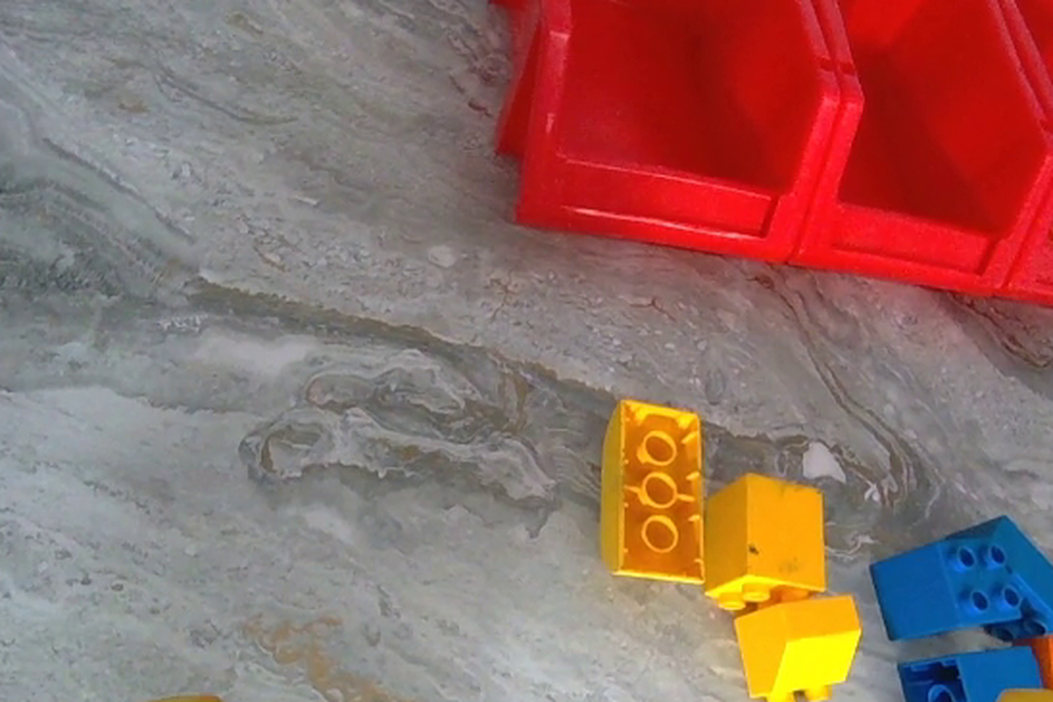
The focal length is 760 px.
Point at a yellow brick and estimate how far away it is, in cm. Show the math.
Pixel: (652, 445)
Opposite edges: (602, 491), (700, 491)
Span in the image = 700 - 602 = 98 px
Actual span ≈ 3.5 cm
Distance = focal length * actual span / span in the image = 760 * 3.5 / 98 = 27.1 cm
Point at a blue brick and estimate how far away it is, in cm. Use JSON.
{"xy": [980, 577], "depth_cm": 28.3}
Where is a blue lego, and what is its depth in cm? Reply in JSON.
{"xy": [952, 693], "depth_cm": 27.7}
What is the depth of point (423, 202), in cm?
30.1
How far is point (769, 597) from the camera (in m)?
0.27
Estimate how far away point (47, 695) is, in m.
0.20
